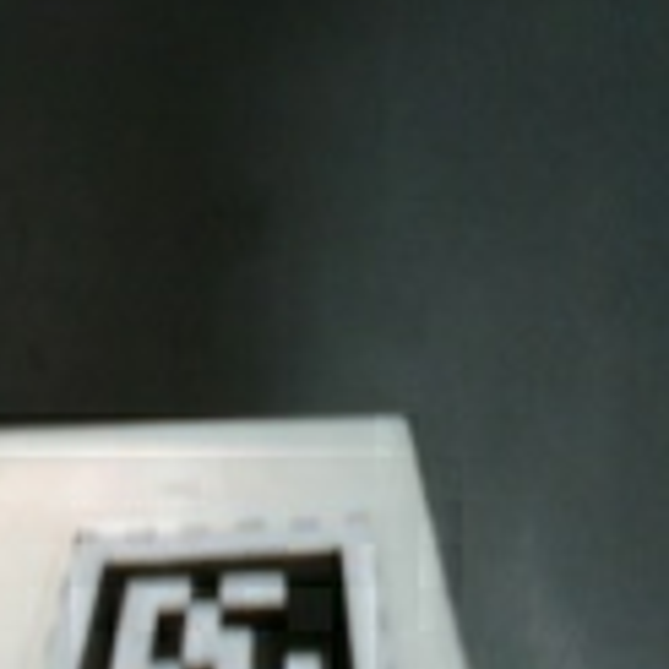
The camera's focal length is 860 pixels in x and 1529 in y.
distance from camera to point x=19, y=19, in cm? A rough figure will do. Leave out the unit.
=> 12
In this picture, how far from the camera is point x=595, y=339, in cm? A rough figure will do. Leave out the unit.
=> 14
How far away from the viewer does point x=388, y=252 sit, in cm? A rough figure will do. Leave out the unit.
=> 13
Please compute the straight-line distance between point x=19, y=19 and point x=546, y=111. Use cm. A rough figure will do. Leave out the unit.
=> 8
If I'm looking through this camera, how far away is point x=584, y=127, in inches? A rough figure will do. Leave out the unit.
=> 5
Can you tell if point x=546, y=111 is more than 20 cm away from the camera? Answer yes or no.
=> No
